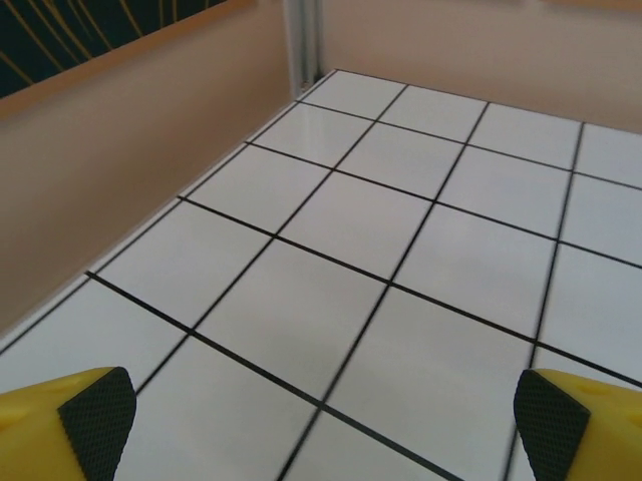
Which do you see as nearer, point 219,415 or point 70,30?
point 219,415

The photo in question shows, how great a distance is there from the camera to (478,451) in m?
0.208

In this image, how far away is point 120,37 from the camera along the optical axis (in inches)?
12.60

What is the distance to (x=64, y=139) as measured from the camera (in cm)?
29.8

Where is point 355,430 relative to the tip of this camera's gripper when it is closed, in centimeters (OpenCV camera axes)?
(1.9, 6.9, 12.4)

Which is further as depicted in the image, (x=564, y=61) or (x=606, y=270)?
(x=564, y=61)

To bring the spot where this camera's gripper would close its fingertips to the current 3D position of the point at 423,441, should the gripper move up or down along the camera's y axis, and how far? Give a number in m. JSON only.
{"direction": "down", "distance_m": 0.073}

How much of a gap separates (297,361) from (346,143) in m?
0.246

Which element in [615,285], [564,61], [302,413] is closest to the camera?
[302,413]

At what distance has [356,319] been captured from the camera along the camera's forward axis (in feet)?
0.875

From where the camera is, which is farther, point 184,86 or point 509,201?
point 184,86

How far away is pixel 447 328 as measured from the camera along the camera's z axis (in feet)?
0.852

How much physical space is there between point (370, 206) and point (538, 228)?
13.7cm

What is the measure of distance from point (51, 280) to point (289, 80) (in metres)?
0.373

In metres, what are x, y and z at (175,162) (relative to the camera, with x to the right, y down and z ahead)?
(-0.145, -0.081, 0.398)

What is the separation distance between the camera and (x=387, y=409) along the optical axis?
225 mm

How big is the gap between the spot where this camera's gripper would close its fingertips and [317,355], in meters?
0.160

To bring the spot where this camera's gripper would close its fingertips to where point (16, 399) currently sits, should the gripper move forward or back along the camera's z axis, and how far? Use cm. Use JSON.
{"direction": "back", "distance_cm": 1.9}

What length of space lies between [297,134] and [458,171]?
0.172 metres

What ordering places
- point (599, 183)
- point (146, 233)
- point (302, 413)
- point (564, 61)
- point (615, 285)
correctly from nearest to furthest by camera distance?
point (302, 413)
point (615, 285)
point (146, 233)
point (599, 183)
point (564, 61)

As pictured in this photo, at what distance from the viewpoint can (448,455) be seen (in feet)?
0.680

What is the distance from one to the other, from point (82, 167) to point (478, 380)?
32.8cm

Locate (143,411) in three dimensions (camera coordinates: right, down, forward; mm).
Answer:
(-102, 98, 230)

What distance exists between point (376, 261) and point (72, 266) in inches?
9.88

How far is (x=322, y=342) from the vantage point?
0.839 feet

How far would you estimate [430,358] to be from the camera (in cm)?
24.6

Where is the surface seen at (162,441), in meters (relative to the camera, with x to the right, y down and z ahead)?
(-0.086, 0.109, 0.217)
